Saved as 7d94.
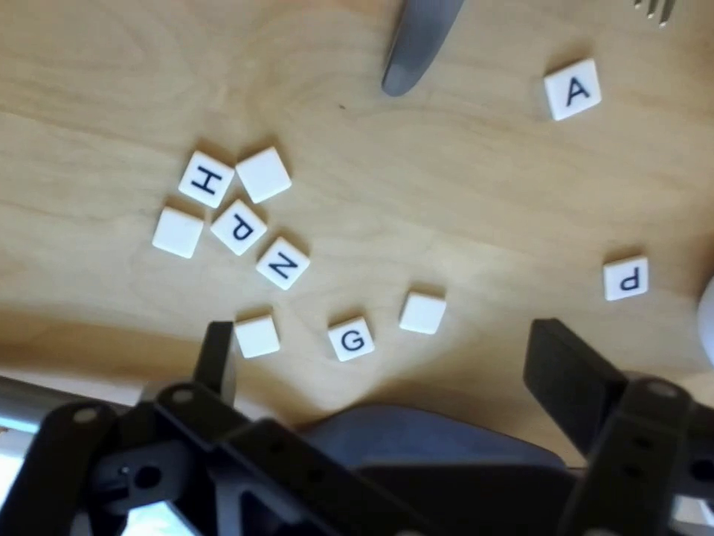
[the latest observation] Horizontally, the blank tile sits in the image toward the left.
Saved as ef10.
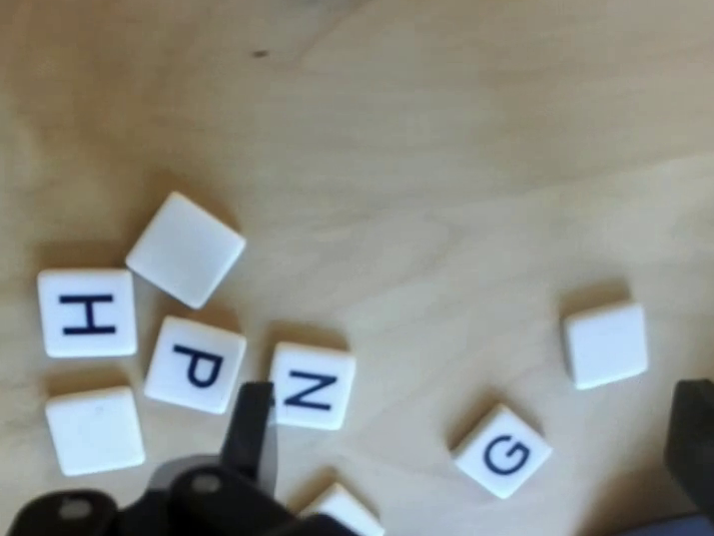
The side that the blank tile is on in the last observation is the left.
